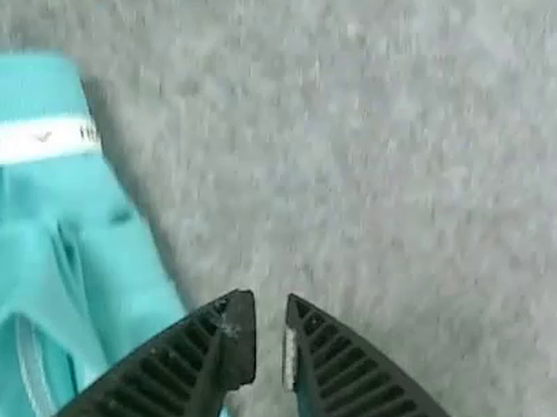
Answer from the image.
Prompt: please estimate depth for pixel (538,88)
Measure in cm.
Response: 24.4 cm

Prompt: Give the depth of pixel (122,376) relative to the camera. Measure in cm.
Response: 10.1 cm

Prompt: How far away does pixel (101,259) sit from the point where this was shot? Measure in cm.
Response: 17.4 cm

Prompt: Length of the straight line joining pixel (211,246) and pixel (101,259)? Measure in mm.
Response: 37 mm

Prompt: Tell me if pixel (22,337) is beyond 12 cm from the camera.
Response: Yes

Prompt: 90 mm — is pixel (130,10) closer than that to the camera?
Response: No

